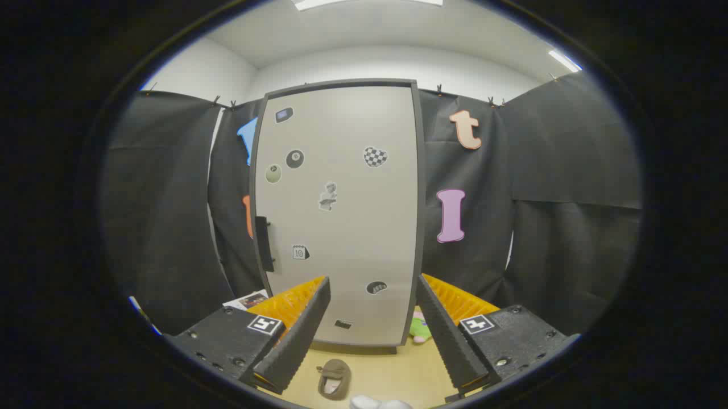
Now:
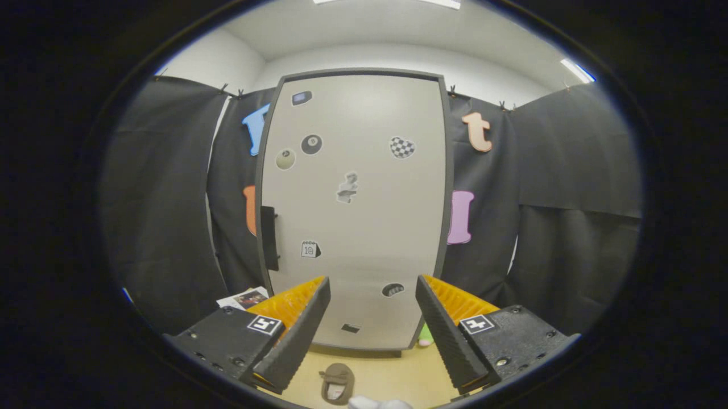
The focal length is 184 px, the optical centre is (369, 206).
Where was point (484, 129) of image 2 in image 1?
[473, 127]
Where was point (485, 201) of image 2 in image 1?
[478, 198]
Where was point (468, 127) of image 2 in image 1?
[456, 126]
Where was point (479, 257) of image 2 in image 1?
[475, 254]
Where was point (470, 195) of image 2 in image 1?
[460, 193]
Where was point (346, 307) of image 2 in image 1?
[337, 304]
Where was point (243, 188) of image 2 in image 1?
[242, 198]
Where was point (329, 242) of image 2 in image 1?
[315, 246]
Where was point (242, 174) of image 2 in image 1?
[241, 184]
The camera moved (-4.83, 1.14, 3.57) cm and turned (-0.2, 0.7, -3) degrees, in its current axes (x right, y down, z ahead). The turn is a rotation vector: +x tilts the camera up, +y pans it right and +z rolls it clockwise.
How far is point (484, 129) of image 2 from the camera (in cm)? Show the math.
Match in image 1: (473, 127)
Lens distortion: too large to triangulate
Depth: about 82.4 cm
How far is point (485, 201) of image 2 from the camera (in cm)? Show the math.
Match in image 1: (478, 198)
Lens distortion: too large to triangulate
Depth: about 84.8 cm
